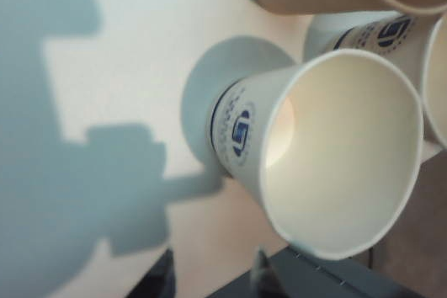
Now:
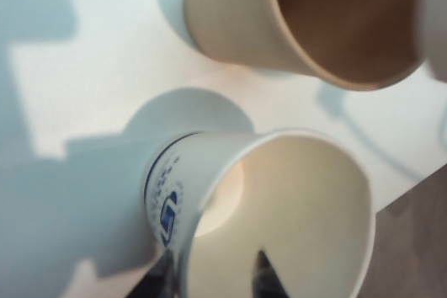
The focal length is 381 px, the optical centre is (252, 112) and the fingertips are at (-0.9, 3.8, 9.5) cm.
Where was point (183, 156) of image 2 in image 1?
[248, 87]
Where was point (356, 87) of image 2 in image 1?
[417, 11]
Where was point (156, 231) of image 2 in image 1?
[227, 151]
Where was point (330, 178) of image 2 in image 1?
[379, 105]
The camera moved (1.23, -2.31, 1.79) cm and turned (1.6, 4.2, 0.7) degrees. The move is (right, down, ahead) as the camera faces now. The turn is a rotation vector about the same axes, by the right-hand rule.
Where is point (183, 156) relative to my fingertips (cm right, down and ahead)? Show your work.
Same point in image 1: (248, 87)
Lens distortion: small
Corrected for the turn = (248, 87) rotated by (-1.6, -4.2, -0.7) degrees = (220, 98)
Parallax in y = 98 − 156 = -58 px
Pixels from centre = 98 − 112 = -14 px
Depth = (focal length × move down − pixels from centre × move ahead) / parallax = (381 × (-2.31) − (-14) × 1.79) / (-58) = (-880.11 − (-25.06)) / (-58) = -855.05 / (-58) = 14.7 cm
Right of the camera = (x − centre x) × depth / focal length = (183 − 252) × 14.7 / 381 = -2.7 cm
Down from the camera = (y − centre y) × depth / focal length = (156 − 112) × 14.7 / 381 = 1.7 cm
From the fingertips = (right, down, depth) − fingertips = (-2.7, 1.7, 14.7) − (-0.9, 3.8, 9.5) = (-1.8, -2.1, 5.2) cm
Would the fingertips close on that exact spot? no
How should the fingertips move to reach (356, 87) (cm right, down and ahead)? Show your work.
Same point in image 1: (417, 11)
Lens distortion: small
Corrected for the turn = (417, 11) rotated by (-1.6, -4.2, -0.7) degrees = (383, 23)
Parallax in y = 23 − 87 = -64 px
Pixels from centre = 23 − 112 = -89 px
Depth = (focal length × move down − pixels from centre × move ahead) / parallax = (381 × (-2.31) − (-89) × 1.79) / (-64) = (-880.11 − (-159.31)) / (-64) = -720.8 / (-64) = 11.3 cm
Right of the camera = (x − centre x) × depth / focal length = (356 − 252) × 11.3 / 381 = 3.1 cm
Down from the camera = (y − centre y) × depth / focal length = (87 − 112) × 11.3 / 381 = -0.7 cm
From the fingertips = (right, down, depth) − fingertips = (3.1, -0.7, 11.3) − (-0.9, 3.8, 9.5) = (4.0, -4.5, 1.8) cm
Would the fingertips close on that exact spot? no
